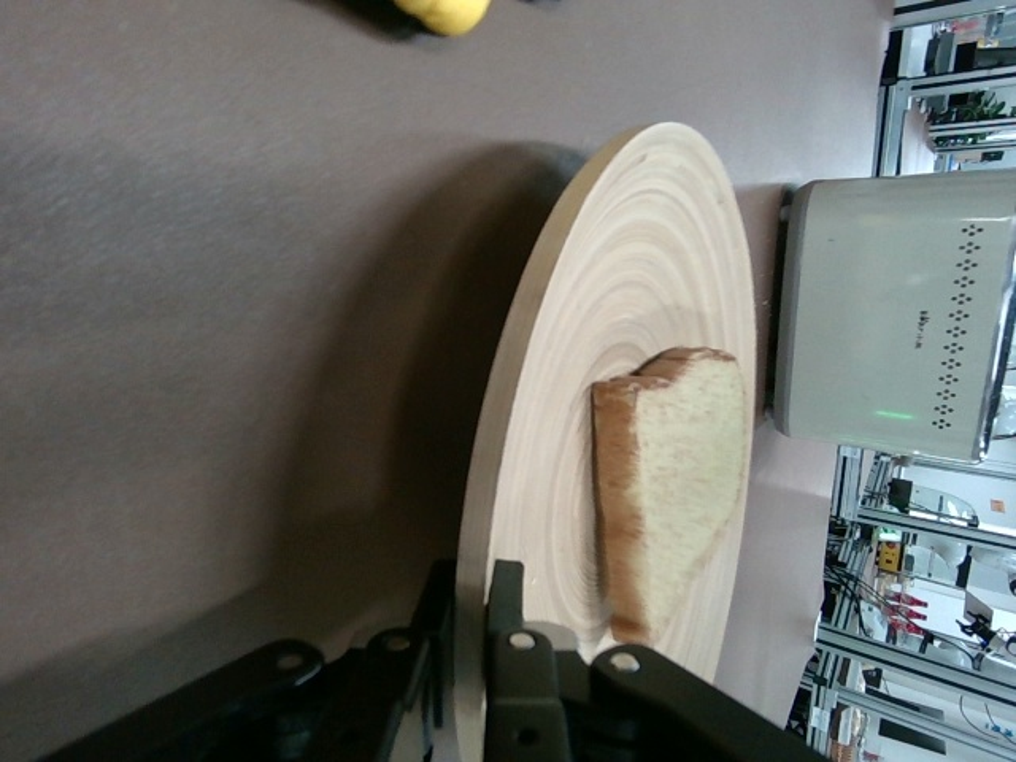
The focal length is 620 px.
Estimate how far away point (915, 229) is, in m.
0.497
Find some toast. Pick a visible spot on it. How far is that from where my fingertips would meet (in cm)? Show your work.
Where the fingertips would meet: at (474, 620), depth ≈ 16.4 cm
Toast: at (685, 475), depth ≈ 28.4 cm
Forward = object depth - fingertip depth = 28.4 - 16.4 = 12.0 cm
Right of the fingertips ≈ 9.0 cm
Down from the fingertips ≈ -2.2 cm
Distance = sqrt(forward^2 + right^2 + down^2) = sqrt(12.0^2 + 9.0^2 + (-2.2)^2) = 15.2 cm
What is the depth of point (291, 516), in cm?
15.6
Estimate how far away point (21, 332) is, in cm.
10.5
